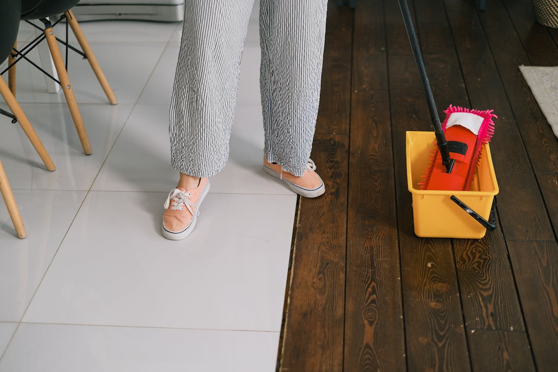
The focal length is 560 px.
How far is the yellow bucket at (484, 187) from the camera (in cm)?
132.7
